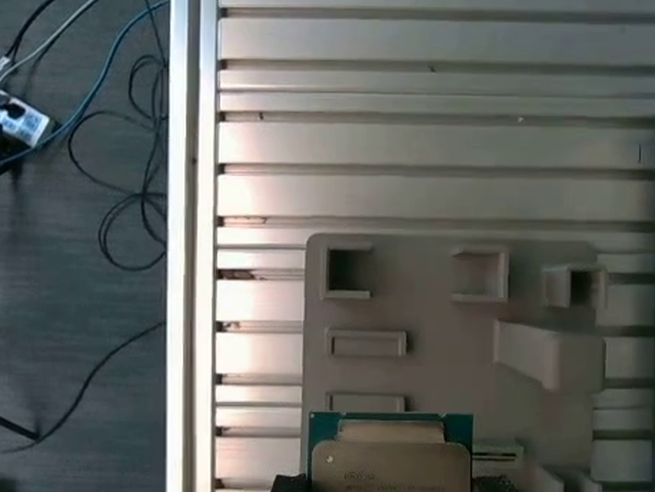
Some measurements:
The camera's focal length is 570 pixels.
(1) Checking: how far is the slatted table at <444, 90> from my camera right now? Use a full sentence.
Solution: The slatted table at <444, 90> has a depth from the camera of 17.0 in.
(2) Checking: how far is the grey tray at <444, 309> from my camera right now? Use a full sentence.
Solution: The grey tray at <444, 309> has a depth from the camera of 16.3 in.
(3) Checking: how far is the spot at <156, 303> from my camera right now? Use a full sentence.
Solution: The spot at <156, 303> has a depth from the camera of 49.8 in.
